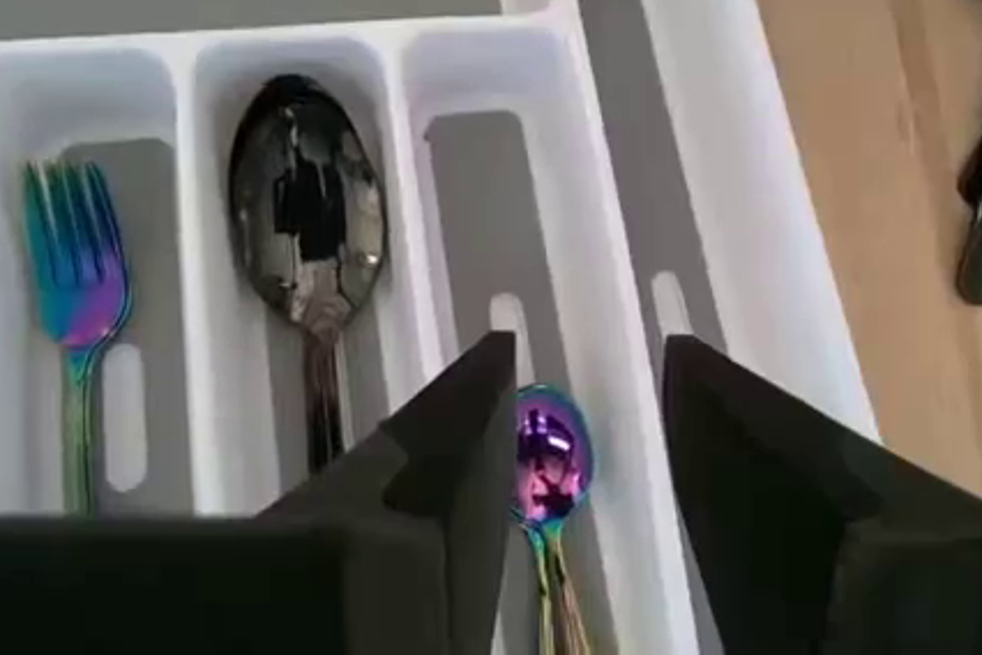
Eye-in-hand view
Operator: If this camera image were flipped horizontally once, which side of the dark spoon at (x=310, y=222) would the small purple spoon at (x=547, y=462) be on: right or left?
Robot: left
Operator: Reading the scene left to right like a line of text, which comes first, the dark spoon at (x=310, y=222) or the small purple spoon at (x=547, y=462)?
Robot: the dark spoon
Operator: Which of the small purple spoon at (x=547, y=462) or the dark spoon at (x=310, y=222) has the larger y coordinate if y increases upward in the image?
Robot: the dark spoon
